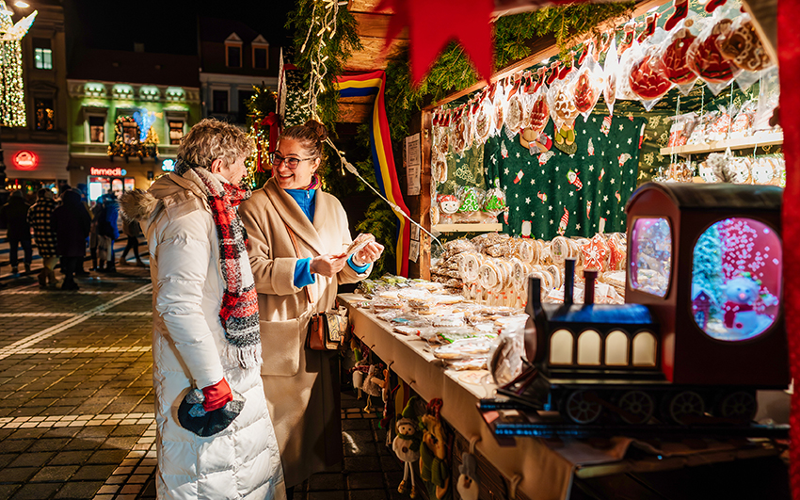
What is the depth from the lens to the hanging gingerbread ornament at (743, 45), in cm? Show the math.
Edges: (734, 19), (760, 70)
True size across the view: about 17.3 cm
Size in the image = sqrt((760 - 734)^2 + (70 - 19)^2) = 57 px
Focal length: about 490 px
Depth = focal length * true size / size in the image = 490 * 17.3 / 57 = 148.7 cm
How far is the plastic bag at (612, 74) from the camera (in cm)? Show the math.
Edges: (614, 33), (607, 106)
True size across the view: about 35.2 cm
Size in the image = sqrt((614 - 607)^2 + (106 - 33)^2) = 73 px
Depth = focal length * true size / size in the image = 490 * 35.2 / 73 = 236.3 cm
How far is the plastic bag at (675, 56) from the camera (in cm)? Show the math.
Edges: (682, 19), (685, 95)
True size across the view: about 28.8 cm
Size in the image = sqrt((685 - 682)^2 + (95 - 19)^2) = 76 px
Depth = focal length * true size / size in the image = 490 * 28.8 / 76 = 185.7 cm
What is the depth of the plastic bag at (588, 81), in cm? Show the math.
Edges: (592, 40), (585, 121)
True size across the view: about 41.6 cm
Size in the image = sqrt((592 - 585)^2 + (121 - 40)^2) = 81 px
Depth = focal length * true size / size in the image = 490 * 41.6 / 81 = 251.7 cm
